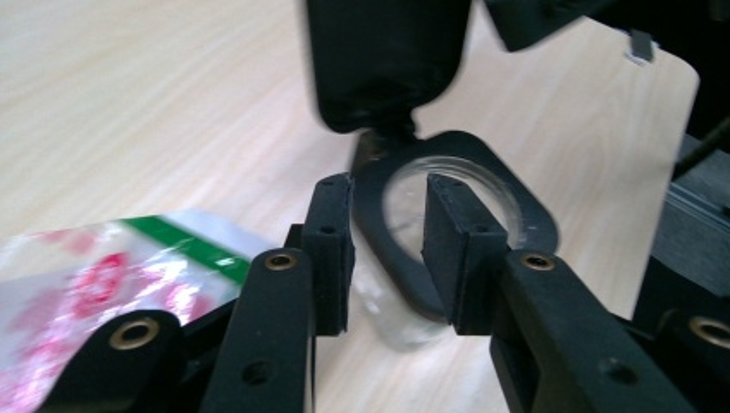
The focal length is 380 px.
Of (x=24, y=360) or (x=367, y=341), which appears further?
(x=367, y=341)

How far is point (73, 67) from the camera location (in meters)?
0.283

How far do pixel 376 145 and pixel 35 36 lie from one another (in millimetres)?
313

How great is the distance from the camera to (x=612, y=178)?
0.931ft

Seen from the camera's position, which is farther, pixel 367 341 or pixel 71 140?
pixel 71 140

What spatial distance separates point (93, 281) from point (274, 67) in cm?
20.9

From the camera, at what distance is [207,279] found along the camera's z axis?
16.1cm

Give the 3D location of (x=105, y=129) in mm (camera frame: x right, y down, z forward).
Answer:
(-179, -53, 257)

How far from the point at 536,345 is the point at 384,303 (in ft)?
0.525

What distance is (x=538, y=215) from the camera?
0.158m

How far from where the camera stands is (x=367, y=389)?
0.192 meters

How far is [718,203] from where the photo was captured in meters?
1.110

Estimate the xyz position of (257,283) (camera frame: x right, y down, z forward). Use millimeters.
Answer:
(-20, 14, 68)

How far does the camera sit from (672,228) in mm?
1053

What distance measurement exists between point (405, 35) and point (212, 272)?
0.417 ft

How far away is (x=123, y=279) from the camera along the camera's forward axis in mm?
163

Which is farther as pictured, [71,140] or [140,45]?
[140,45]

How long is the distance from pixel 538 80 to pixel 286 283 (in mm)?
339

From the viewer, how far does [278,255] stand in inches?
2.99

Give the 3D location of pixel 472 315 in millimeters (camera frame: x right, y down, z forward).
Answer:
(24, 25, 84)

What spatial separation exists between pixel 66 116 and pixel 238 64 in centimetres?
12.6

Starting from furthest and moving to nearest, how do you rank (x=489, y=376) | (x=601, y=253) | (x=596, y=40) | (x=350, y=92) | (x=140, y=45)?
(x=596, y=40) → (x=140, y=45) → (x=601, y=253) → (x=489, y=376) → (x=350, y=92)

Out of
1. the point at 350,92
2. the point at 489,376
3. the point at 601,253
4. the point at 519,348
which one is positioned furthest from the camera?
the point at 601,253
